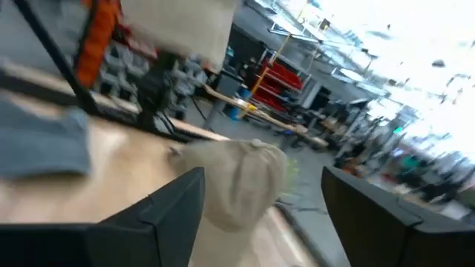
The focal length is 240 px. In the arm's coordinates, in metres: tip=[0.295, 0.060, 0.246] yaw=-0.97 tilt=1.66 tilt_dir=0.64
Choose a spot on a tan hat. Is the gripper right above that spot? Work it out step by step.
Tan hat: at (239, 182)
Spot straight below the gripper: below the image
Error right in the image ≈ 0.036 m
Error up in the image ≈ 0.197 m
Image right, in the arm's axes = (cos(yaw), sin(yaw)) = (cos(-0.97), sin(-0.97)) = (0.565, -0.825)
Image up, in the arm's axes = (-sin(yaw), cos(yaw)) = (0.825, 0.565)
Move = error right · image right + error up · image up = 0.036 · (0.565, -0.825) + 0.197 · (0.825, 0.565) = (0.183, 0.082) m
Goal = tip + move = (0.295, 0.060) + (0.183, 0.082) = (0.478, 0.142) m
Distance to move = √(0.183² + 0.082²) = 0.201 m
Lined up (within 0.02 m)? 0.201 ≥ 0.02, so no
